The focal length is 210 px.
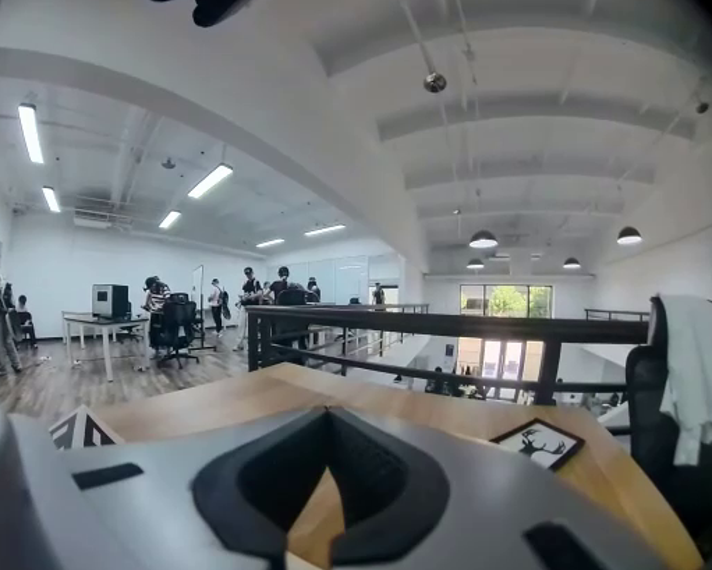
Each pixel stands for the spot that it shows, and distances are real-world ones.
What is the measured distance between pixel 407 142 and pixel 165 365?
5426mm

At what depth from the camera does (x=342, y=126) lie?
7.230 ft

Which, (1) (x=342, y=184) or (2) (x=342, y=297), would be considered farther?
(2) (x=342, y=297)

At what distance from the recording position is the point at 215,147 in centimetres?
278.4

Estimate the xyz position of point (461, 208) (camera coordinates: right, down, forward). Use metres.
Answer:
(2.596, -1.881, 4.887)

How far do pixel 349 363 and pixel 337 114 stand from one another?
2.62 m

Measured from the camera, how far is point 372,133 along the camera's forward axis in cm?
296.4

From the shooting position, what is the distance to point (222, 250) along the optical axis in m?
5.61

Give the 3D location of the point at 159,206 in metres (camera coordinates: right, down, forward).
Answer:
(-5.135, -2.261, 4.096)

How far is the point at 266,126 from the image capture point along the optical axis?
1.26 m

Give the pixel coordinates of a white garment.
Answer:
(691, 360)

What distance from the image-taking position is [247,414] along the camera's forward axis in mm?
439

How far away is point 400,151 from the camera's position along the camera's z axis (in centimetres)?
348.6

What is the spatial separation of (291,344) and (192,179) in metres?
4.30

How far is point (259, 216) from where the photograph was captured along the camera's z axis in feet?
18.17

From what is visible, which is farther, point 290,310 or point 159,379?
point 159,379

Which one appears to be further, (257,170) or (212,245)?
(212,245)

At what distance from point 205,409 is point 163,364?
3.51 meters
